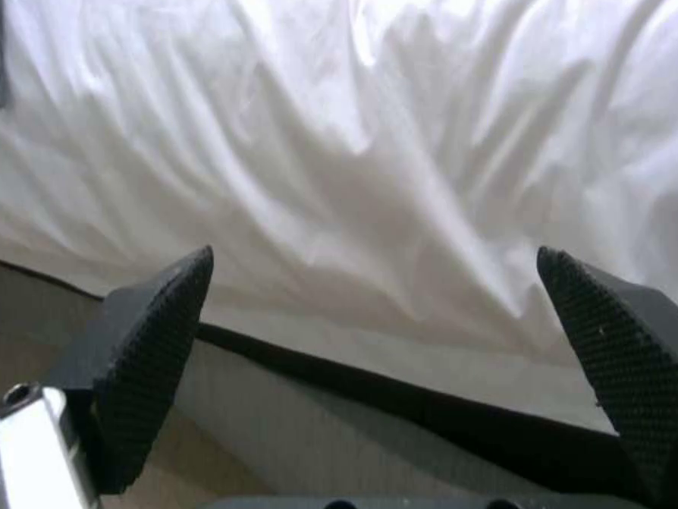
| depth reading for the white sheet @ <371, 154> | 291 mm. |
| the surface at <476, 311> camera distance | 289 mm. |
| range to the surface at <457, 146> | 275 mm. |
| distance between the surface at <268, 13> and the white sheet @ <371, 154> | 129 mm. |
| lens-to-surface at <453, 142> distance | 276 mm. |
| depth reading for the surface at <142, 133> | 357 mm. |
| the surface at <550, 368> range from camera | 283 mm. |
